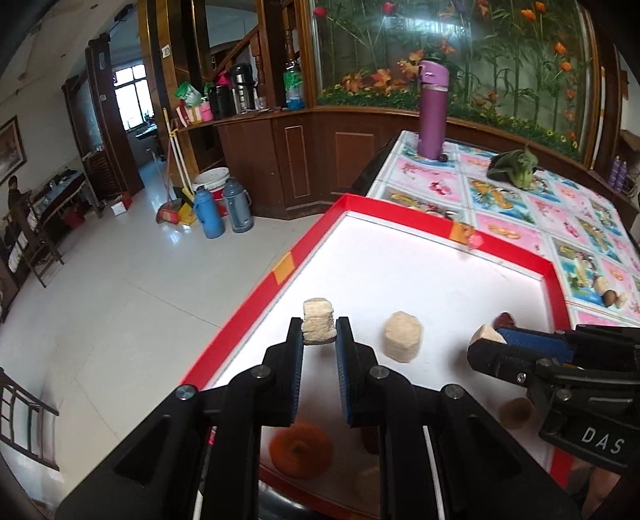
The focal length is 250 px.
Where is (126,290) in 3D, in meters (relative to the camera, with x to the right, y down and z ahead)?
(-1.241, 0.172, 1.241)

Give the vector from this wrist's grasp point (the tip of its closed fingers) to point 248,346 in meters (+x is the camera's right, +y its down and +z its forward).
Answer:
(-0.049, 0.024, 0.034)

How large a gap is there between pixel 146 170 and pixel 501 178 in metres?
4.393

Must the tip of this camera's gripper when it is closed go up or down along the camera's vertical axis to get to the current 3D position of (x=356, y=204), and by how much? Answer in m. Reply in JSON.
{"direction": "up", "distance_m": 0.099}

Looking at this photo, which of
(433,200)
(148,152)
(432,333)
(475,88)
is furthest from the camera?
(148,152)

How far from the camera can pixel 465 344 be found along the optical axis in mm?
151

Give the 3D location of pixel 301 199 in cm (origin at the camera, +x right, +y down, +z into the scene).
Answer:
(-10.3, -41.3, 155.3)

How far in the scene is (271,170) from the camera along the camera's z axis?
1.376 m

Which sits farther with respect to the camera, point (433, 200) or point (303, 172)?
point (303, 172)

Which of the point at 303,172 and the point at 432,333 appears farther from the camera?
the point at 303,172

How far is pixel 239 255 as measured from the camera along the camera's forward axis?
139.2 centimetres

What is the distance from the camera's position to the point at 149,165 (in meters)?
3.150

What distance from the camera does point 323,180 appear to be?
1.490 m

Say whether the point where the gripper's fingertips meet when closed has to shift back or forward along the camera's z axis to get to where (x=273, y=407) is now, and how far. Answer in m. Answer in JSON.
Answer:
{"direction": "back", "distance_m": 0.066}

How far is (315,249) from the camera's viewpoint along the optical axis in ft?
0.748

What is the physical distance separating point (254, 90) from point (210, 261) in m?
1.134

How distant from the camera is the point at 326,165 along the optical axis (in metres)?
1.403

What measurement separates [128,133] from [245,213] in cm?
376.8

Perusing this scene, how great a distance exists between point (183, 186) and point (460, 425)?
2.103 meters

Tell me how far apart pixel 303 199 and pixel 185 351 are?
3.722 ft

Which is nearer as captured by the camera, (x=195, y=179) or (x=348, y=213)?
(x=348, y=213)

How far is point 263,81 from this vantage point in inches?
45.63

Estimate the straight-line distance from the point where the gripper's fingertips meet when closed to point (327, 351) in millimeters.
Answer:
38

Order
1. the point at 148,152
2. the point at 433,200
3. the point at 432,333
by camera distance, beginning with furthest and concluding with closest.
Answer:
1. the point at 148,152
2. the point at 433,200
3. the point at 432,333

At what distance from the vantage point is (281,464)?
0.281 feet

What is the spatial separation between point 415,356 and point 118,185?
11.992 feet

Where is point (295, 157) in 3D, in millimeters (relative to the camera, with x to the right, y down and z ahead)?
(-132, -623, 1353)
